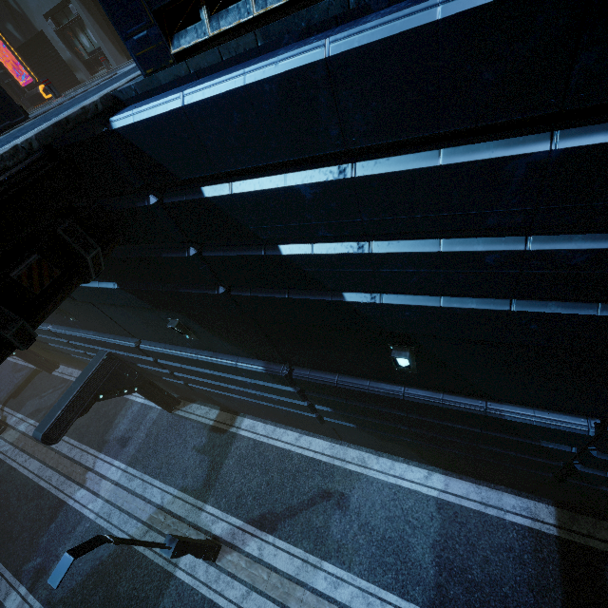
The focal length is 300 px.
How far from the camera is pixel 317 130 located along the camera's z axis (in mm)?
2662

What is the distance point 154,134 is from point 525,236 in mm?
3912

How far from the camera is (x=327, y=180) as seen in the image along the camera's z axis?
3.02 metres

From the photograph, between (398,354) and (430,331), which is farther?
(398,354)

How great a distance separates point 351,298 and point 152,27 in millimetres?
3638

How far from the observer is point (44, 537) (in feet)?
44.0

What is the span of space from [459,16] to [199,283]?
15.8ft

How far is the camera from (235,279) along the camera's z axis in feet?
16.4

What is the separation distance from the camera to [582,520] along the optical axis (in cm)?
851

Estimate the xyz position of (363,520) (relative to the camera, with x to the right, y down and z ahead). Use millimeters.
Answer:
(1976, 7193, 10117)

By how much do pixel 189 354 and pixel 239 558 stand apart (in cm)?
748

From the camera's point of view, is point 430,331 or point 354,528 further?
point 354,528

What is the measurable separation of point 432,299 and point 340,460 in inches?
382

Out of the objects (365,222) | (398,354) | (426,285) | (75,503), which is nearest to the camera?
(365,222)

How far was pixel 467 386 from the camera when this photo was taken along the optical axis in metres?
5.56

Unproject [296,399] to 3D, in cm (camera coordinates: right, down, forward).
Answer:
(-21, 281, 895)

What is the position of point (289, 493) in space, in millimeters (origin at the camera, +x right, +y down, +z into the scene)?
(-551, 7087, 11367)

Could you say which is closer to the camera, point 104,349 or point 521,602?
point 521,602

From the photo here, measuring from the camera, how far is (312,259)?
3.99 meters

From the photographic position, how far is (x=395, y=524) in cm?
977

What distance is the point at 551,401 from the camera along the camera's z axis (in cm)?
504

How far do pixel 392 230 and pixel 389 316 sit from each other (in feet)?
5.08

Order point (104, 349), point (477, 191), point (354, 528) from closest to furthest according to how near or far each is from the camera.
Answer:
point (477, 191) < point (354, 528) < point (104, 349)
